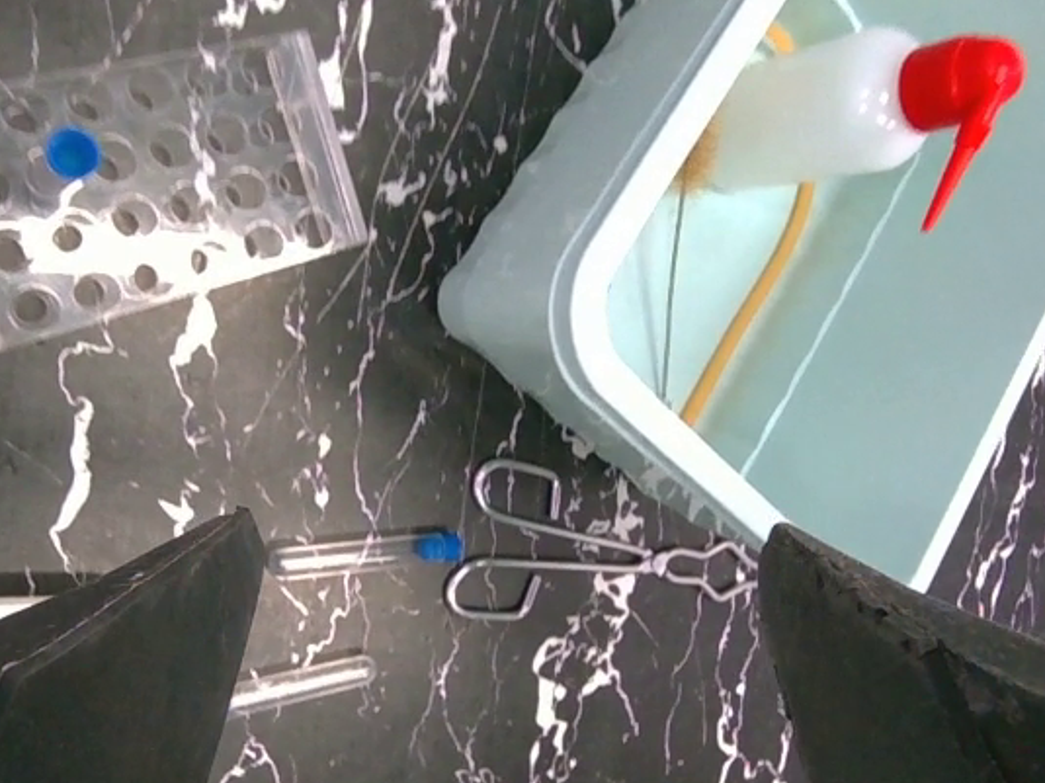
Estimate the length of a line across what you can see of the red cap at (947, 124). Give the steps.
True span ≈ 3.8 cm
Endpoints: (899, 94), (982, 146)
Span in pixels = √((982 - 899)² + (146 - 94)²) = 98 px
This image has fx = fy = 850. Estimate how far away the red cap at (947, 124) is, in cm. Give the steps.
Depth = focal length × true span / span in pixels = 850 × 3.8 / 98 = 33.0 cm
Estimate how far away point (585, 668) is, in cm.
44.1
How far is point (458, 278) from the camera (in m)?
0.343
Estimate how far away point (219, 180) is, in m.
0.286
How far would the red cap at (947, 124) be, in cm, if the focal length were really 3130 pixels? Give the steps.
Depth = focal length × true span / span in pixels = 3130 × 3.8 / 98 = 121.4 cm
